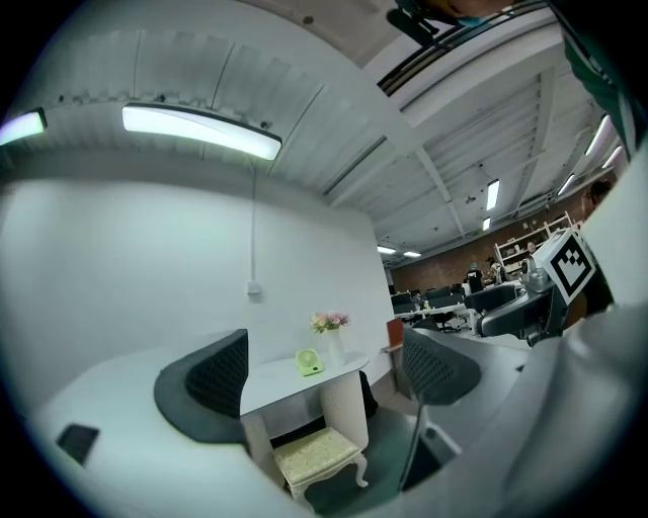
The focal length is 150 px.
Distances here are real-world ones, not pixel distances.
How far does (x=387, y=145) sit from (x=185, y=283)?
7.159ft

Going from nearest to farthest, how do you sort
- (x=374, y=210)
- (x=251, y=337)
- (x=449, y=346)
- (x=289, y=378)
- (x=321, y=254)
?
(x=449, y=346) < (x=289, y=378) < (x=251, y=337) < (x=321, y=254) < (x=374, y=210)

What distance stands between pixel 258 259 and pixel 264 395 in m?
0.959

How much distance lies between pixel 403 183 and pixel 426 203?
95.5 centimetres

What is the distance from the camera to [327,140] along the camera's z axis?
1.275m

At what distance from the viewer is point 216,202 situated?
1105 mm

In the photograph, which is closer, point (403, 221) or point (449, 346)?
point (449, 346)

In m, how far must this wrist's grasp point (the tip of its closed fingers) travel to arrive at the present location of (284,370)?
1.009

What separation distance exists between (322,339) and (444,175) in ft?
9.271

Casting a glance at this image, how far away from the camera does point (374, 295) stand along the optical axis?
200.6 cm

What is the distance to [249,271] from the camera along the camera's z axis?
113.2 centimetres

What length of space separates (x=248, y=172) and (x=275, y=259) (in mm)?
1001

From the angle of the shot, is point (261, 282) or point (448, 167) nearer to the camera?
point (261, 282)

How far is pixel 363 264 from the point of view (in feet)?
6.864

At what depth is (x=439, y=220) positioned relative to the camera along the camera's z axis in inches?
135.40

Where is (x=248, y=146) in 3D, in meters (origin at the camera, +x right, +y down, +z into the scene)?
(-0.538, -0.778, 0.856)

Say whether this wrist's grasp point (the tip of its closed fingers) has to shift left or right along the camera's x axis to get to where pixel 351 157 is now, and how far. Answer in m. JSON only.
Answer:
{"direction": "right", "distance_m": 0.279}

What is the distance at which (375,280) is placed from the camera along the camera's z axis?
7.006 feet

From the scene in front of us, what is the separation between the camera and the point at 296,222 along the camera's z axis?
1.584 meters

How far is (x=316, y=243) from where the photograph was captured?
65.68 inches

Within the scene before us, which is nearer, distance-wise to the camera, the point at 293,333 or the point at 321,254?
the point at 293,333

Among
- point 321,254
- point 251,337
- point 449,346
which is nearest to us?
point 449,346

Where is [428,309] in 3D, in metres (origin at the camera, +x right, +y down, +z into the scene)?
(2.643, 1.327, 3.398)

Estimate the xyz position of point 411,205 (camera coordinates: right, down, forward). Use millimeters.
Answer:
(1647, -1002, 2641)

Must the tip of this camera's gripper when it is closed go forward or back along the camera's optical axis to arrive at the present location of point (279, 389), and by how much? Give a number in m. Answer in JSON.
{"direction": "forward", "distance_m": 0.482}

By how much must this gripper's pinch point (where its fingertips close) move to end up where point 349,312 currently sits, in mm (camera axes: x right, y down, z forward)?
(256, 555, 1526)

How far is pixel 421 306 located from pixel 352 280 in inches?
121.40
